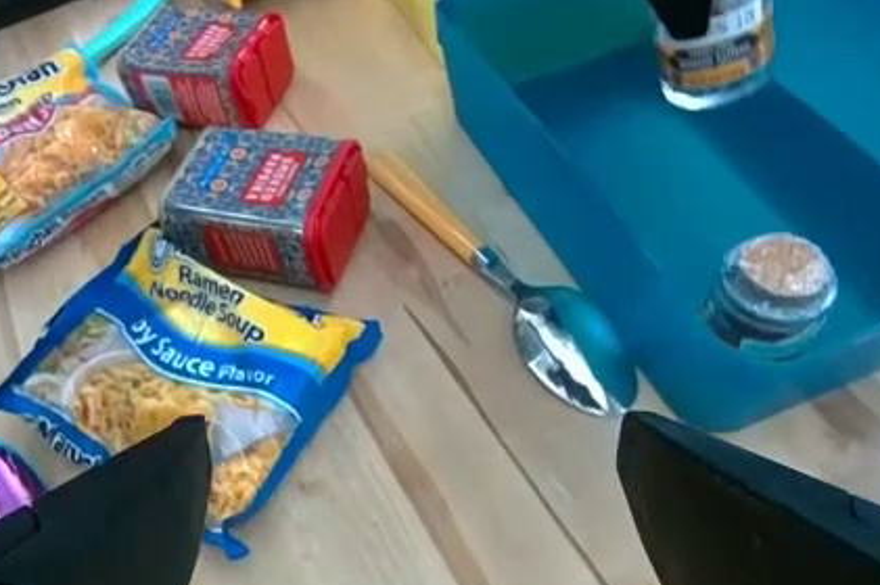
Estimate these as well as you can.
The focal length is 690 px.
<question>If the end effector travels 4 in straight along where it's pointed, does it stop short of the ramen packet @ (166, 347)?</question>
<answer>yes</answer>
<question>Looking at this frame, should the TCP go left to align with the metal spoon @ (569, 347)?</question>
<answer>no</answer>
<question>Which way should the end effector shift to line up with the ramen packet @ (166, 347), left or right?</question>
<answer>left</answer>
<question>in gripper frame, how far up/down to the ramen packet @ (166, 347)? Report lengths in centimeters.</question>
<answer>down 4.8 cm</answer>
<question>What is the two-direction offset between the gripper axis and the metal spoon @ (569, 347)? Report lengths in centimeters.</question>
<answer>right 7.4 cm, down 5.0 cm</answer>
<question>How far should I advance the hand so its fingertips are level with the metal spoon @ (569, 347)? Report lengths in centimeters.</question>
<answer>17.4 cm</answer>
